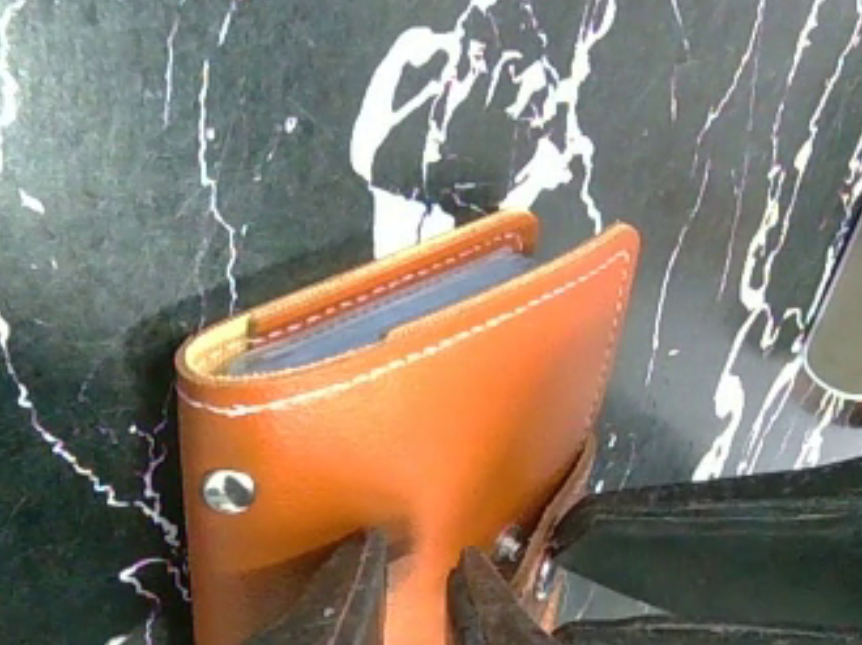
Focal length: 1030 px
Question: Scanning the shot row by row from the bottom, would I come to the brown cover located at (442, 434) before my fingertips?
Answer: no

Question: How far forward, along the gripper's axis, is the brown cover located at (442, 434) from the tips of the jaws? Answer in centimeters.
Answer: 0.9

